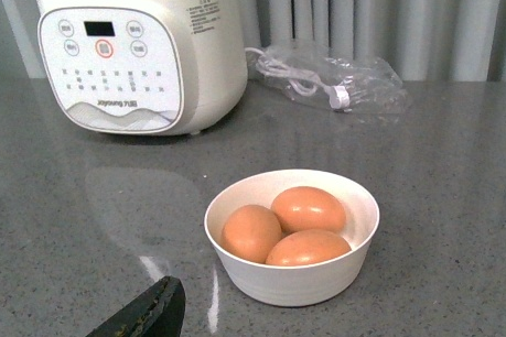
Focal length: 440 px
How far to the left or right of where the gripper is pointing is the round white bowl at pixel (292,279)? left 0.024 m
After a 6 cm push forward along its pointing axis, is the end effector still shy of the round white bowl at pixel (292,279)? yes
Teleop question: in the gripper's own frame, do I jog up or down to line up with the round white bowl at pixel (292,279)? down
